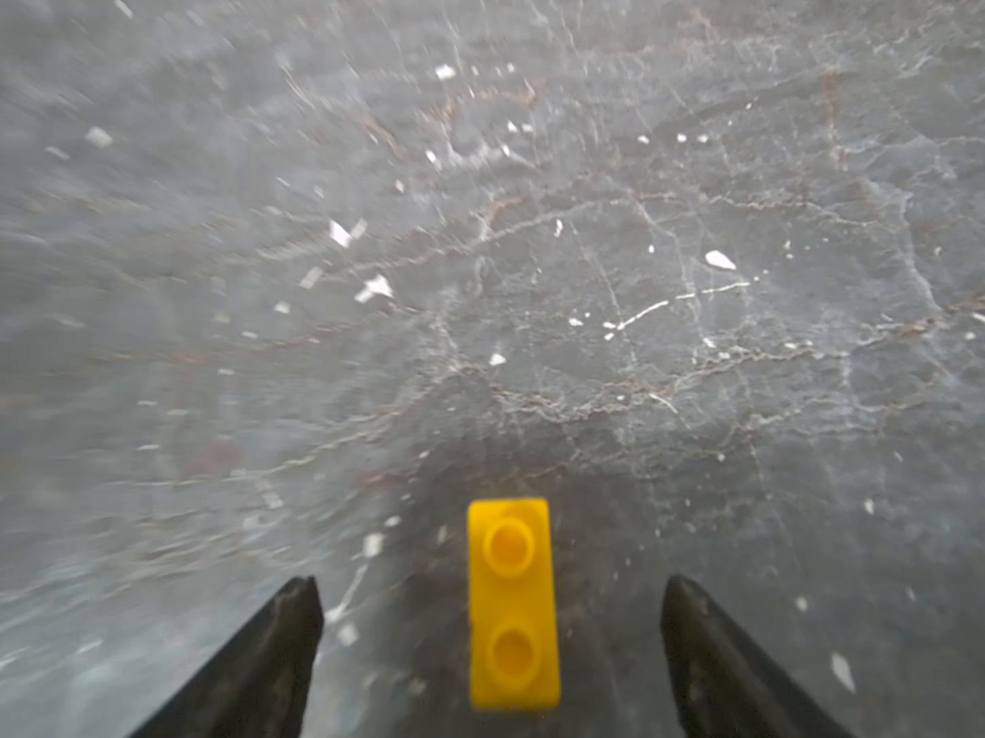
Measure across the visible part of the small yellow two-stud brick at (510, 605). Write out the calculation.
Physical size ≈ 1.6 cm
Edge pixels: (468, 606), (555, 604)
Size in pixels = √((555 − 468)² + (606 − 604)²) = 87 px
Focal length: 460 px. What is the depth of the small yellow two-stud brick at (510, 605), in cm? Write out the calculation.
Distance from the camera = focal length × physical size ÷ size in pixels = 460 × 1.6 ÷ 87 = 8.5 cm
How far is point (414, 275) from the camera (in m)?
0.151
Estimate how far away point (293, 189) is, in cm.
16.5
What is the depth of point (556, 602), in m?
0.118
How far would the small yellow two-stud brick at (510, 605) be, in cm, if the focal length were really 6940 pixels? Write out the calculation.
Distance from the camera = focal length × physical size ÷ size in pixels = 6940 × 1.6 ÷ 87 = 127.6 cm
